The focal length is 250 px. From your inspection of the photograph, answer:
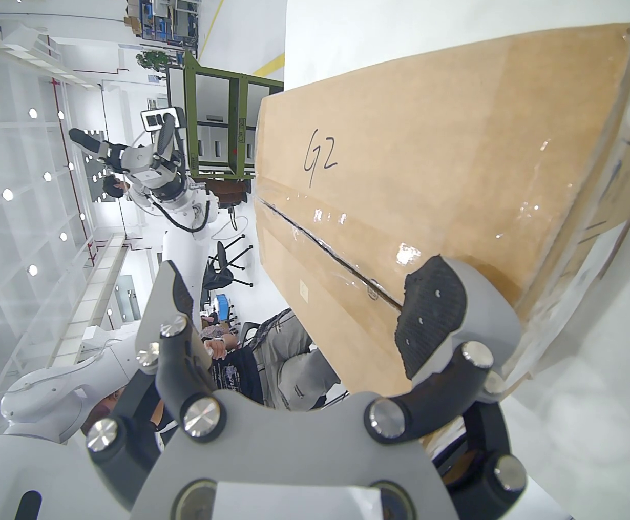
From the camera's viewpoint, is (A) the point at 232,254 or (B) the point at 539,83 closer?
(B) the point at 539,83

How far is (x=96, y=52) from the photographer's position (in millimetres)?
4392

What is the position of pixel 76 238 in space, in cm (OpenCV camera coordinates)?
(-583.5, -49.7, 550.3)

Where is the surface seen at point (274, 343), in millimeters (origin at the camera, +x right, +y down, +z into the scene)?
(-183, 376, 1115)

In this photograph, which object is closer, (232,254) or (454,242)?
(454,242)

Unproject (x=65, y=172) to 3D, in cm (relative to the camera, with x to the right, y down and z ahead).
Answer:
(-584.7, -201.8, 510.7)

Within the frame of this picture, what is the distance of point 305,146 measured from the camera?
218 mm

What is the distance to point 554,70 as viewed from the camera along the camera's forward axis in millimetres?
63

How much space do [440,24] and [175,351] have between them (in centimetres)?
38.6

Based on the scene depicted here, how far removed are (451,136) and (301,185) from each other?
0.499 feet

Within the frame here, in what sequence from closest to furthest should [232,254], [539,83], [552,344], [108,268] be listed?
[539,83], [552,344], [232,254], [108,268]

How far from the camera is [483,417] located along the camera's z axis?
0.07 m

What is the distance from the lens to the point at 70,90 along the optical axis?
4.69 meters

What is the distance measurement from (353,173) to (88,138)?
0.39 m

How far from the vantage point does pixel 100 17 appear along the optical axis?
373.3cm

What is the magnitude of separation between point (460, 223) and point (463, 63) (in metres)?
0.06

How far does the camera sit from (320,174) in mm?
198

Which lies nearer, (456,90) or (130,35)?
(456,90)

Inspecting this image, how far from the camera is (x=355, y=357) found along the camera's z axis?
196mm

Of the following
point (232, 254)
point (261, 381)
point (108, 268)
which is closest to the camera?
point (261, 381)

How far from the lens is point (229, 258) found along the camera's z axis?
385.6 centimetres

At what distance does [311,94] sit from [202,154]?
6.116ft

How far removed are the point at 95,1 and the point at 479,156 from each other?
23.617 feet
